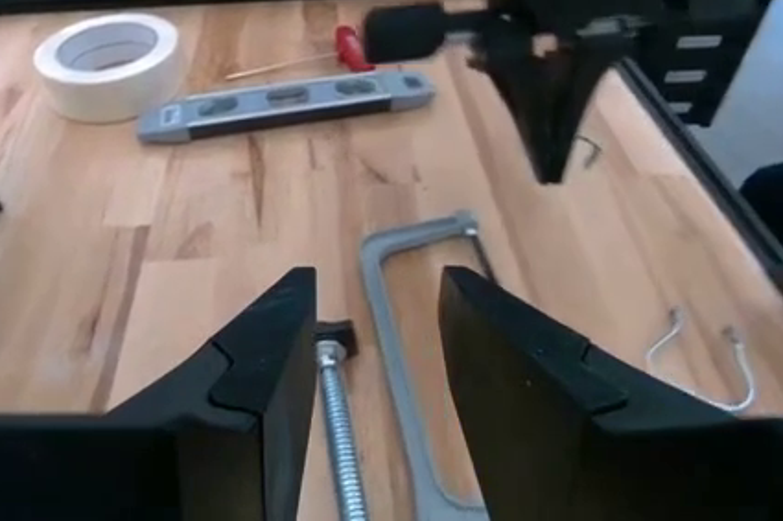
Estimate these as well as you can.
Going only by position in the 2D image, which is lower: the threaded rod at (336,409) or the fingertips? The threaded rod at (336,409).
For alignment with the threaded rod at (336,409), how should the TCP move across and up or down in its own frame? Left: 0.3 inches / down: 5.0 inches.
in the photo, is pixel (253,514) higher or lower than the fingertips Lower.
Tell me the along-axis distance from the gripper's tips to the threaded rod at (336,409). Approx. 4.8 inches.
